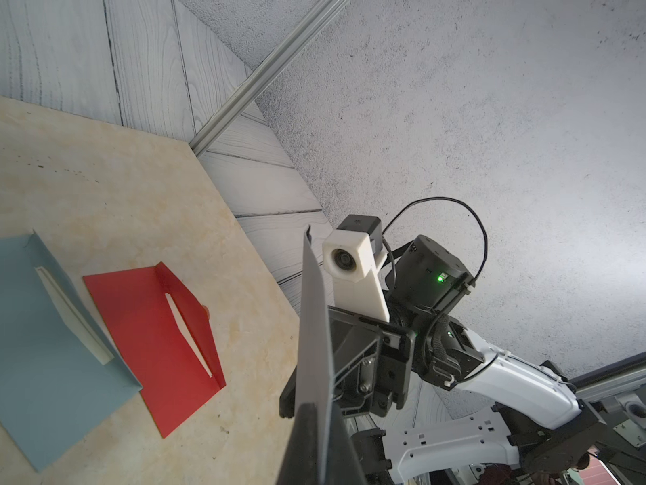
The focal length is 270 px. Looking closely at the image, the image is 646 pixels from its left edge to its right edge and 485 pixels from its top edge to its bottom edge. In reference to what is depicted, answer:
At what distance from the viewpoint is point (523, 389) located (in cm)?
34.2

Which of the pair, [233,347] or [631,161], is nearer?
[233,347]

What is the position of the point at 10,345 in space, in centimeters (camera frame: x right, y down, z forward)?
(-30.6, 9.4, 24.5)

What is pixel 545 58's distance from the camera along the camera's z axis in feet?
1.906

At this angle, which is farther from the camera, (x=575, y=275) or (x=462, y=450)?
(x=575, y=275)

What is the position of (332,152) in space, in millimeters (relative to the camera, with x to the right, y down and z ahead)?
(23, -217, 721)

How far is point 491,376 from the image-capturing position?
12.90 inches

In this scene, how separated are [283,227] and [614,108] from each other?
28.69 inches

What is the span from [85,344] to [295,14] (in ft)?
2.287

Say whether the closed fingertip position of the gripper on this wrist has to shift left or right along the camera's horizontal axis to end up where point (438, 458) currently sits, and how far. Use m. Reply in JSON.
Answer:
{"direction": "right", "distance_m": 0.184}

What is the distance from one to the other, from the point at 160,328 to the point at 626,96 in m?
0.919

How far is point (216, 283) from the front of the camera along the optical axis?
54.6 centimetres

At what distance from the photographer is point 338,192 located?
734 mm

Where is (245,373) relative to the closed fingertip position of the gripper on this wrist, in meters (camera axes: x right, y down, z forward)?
(-0.140, 0.173, 0.393)

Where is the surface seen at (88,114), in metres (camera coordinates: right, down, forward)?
(-0.438, -0.222, 0.496)

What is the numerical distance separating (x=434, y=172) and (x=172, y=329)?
629 mm

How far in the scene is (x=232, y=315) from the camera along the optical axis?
53.7 centimetres

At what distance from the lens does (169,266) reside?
46.5cm

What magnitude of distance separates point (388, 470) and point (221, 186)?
71.7 cm

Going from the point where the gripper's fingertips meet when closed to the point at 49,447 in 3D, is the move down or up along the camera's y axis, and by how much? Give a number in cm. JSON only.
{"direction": "down", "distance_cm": 12.3}

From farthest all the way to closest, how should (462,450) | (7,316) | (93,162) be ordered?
(93,162) → (462,450) → (7,316)

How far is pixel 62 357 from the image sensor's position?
273mm

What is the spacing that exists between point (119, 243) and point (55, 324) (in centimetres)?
14.6

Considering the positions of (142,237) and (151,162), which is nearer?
(142,237)

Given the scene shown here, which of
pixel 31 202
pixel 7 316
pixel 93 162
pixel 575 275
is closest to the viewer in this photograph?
pixel 7 316

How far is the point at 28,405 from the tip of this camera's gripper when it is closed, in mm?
320

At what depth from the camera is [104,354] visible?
12.12 inches
